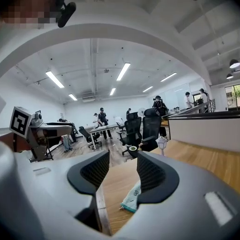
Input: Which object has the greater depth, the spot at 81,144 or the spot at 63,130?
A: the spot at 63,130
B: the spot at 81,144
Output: B
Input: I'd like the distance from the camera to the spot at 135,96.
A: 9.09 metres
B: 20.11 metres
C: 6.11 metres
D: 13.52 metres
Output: C
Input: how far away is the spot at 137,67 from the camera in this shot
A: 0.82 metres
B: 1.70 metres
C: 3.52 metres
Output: C
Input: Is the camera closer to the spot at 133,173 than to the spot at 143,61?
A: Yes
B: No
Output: A
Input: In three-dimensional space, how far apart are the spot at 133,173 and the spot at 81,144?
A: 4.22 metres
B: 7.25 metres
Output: A
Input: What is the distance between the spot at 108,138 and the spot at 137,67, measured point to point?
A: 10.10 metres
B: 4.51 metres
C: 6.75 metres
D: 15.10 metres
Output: B
